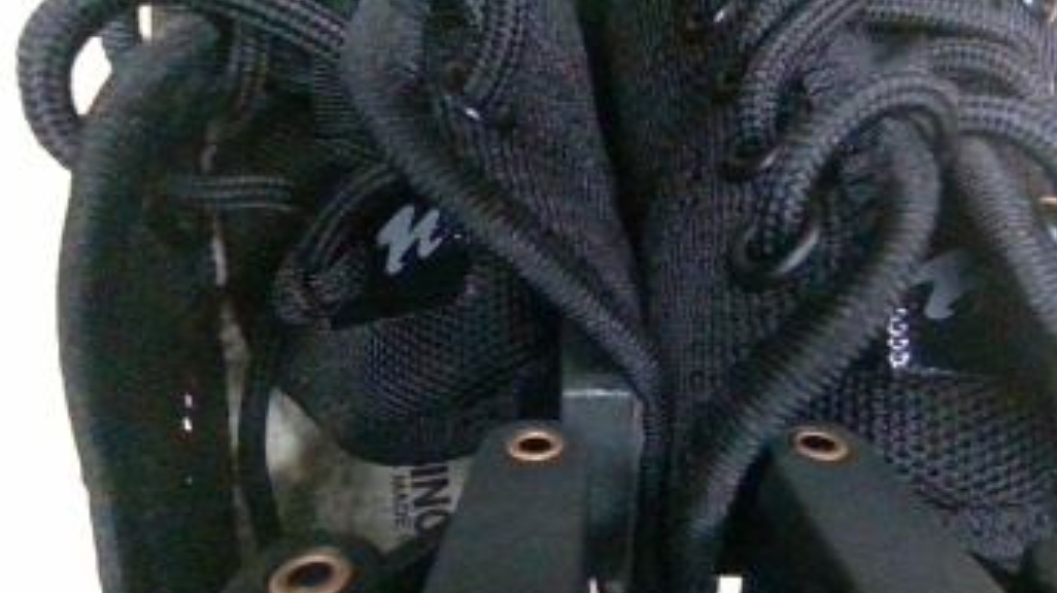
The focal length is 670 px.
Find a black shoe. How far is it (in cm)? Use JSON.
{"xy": [344, 223], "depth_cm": 9.7}
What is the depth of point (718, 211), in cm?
9.0
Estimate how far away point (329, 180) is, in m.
0.100
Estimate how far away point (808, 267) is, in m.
0.082
